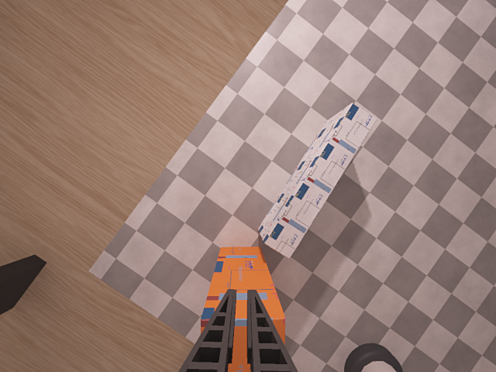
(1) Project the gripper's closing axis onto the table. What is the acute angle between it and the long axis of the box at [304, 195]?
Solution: 60°.
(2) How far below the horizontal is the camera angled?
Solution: 87°.
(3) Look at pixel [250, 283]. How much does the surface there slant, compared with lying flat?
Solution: 90°.
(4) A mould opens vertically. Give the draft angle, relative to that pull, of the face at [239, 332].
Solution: 90°.
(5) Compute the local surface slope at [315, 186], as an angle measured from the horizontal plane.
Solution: 0°.
